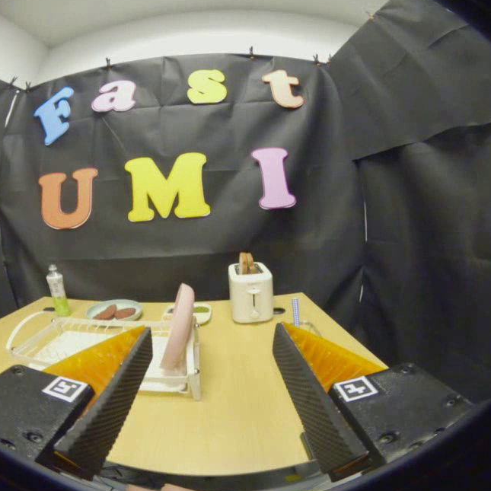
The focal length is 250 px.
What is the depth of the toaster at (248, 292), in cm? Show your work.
Real span ≈ 11.9 cm
Edge pixels: (230, 294), (272, 290)
Apparent span = sqrt((272 - 230)^2 + (294 - 290)^2) = 42 px
Depth = focal length * real span / apparent span = 250 * 11.9 / 42 = 70.8 cm
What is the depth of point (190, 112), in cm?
98.0
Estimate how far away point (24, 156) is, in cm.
90.5
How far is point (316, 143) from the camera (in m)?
1.016
